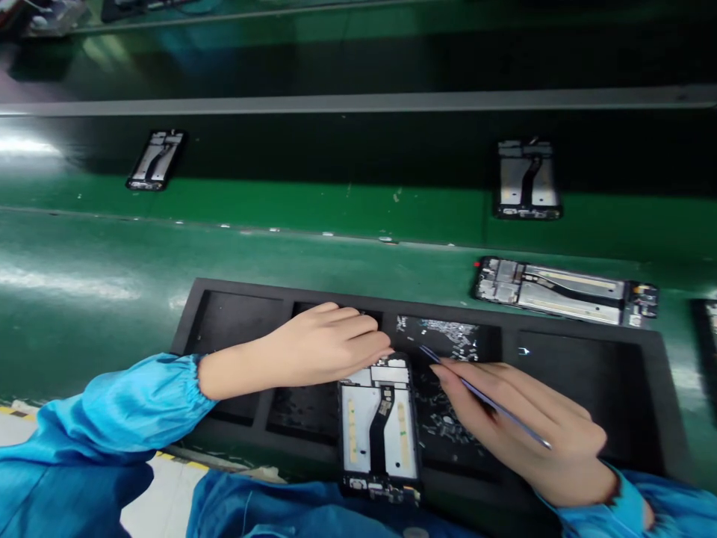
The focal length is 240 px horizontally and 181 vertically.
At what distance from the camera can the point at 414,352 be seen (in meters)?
0.30

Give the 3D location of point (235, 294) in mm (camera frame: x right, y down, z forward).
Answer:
(-152, 42, 271)

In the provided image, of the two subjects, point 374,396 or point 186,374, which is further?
point 374,396

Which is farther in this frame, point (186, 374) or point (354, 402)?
point (354, 402)

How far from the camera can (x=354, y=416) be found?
0.815 feet

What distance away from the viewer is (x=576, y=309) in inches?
14.38

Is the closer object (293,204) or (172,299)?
(172,299)

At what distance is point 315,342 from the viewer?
205 mm

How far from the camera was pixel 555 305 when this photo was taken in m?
0.36

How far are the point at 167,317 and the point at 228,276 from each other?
11.7 centimetres

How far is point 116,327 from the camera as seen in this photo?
244 mm

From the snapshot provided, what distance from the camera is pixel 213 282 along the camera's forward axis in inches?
10.50

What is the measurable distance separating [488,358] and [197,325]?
347 millimetres

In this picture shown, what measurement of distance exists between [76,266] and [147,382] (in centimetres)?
30.0

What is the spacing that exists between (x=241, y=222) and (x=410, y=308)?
0.28 m

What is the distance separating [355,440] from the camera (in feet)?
0.80

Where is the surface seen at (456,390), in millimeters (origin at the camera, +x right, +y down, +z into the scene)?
(78, 137, 237)

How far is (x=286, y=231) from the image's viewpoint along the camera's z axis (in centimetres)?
34.0

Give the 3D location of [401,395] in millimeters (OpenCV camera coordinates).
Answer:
(40, 169, 264)

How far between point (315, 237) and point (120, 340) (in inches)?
13.08

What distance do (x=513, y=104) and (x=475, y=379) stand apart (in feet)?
1.56
